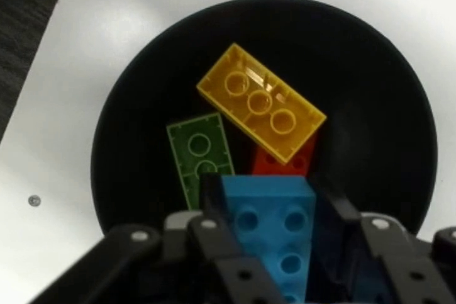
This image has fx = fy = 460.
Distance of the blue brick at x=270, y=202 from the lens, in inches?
The blue brick at x=270, y=202 sits about 6.4 inches away.
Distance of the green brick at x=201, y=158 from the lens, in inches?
The green brick at x=201, y=158 sits about 10.5 inches away.
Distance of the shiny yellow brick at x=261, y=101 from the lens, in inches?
The shiny yellow brick at x=261, y=101 sits about 9.5 inches away.
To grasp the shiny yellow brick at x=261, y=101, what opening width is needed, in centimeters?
My estimate is 3.2 centimeters.
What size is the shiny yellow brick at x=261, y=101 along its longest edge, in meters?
0.062 meters or so.
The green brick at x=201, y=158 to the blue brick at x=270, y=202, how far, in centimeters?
Around 10.9 centimeters, point to point.
